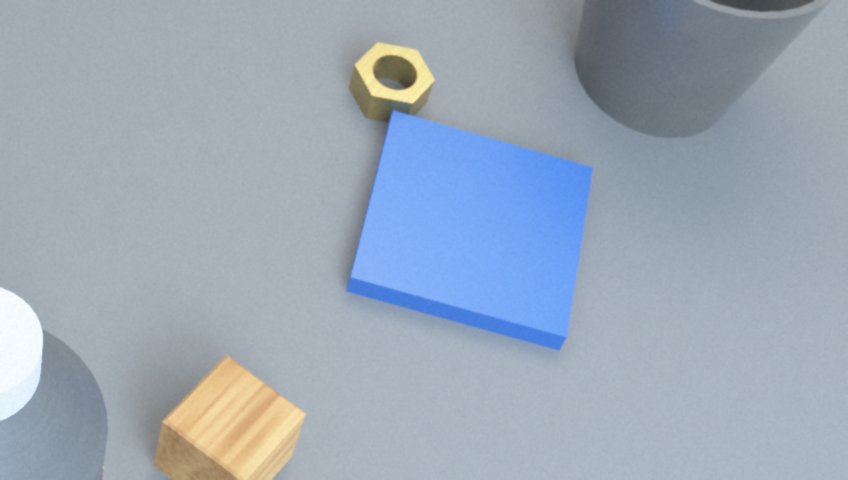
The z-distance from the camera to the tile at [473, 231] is 59.3 centimetres.
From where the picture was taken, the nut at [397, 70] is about 63.1 centimetres away.
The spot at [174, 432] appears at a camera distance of 50.2 centimetres.
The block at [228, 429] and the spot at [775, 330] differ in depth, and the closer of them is the block at [228, 429].
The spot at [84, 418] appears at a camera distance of 41.7 centimetres.
